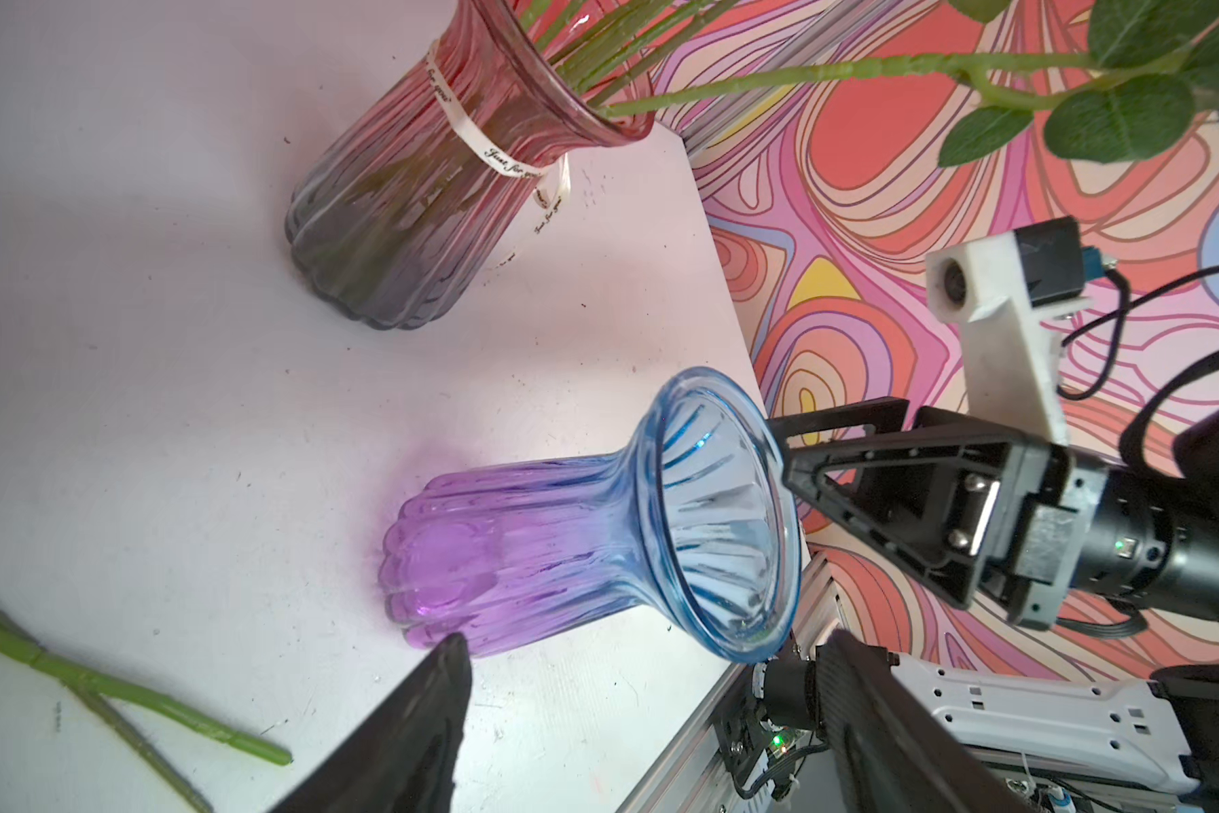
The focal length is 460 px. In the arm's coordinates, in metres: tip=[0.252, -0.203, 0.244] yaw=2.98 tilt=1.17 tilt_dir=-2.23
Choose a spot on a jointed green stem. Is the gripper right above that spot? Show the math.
Jointed green stem: at (229, 737)
Spot straight below the gripper: (291, 660)
Gap right in the picture: about -0.016 m
Gap up in the picture: about -0.028 m
Picture right, in the arm's axes = (cos(yaw), sin(yaw)) = (cos(2.98), sin(2.98)) = (-0.987, 0.161)
Picture up, in the arm's axes = (-sin(yaw), cos(yaw)) = (-0.161, -0.987)
Move = gap right * picture right + gap up * picture up = -0.016 * (-0.987, 0.161) + (-0.028) * (-0.161, -0.987) = (0.020, 0.025) m
New position = tip + move = (0.252, -0.203) + (0.020, 0.025) = (0.272, -0.178) m
Length of the move = sqrt(0.020^2 + 0.025^2) = 0.032 m
Lined up (within 0.02 m)? 0.032 >= 0.02, so no
